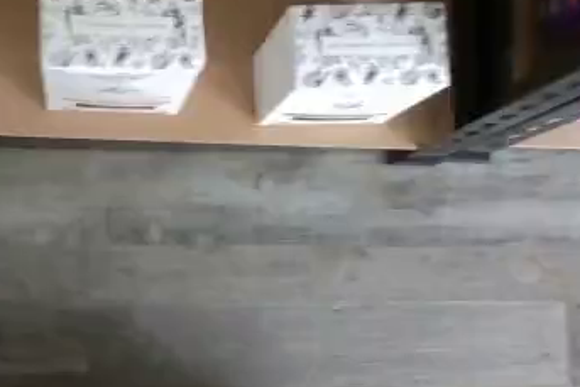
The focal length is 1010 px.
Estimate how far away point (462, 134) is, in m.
0.894
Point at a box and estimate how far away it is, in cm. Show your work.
Location: (120, 46)
Opposite edges: (40, 45), (204, 51)
Apparent span = √((204 - 40)² + (51 - 45)²) = 164 px
Physical span ≈ 12.2 cm
Distance = focal length × physical span / apparent span = 1010 × 12.2 / 164 = 75.1 cm
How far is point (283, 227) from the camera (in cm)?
101.9
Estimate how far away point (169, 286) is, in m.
1.002
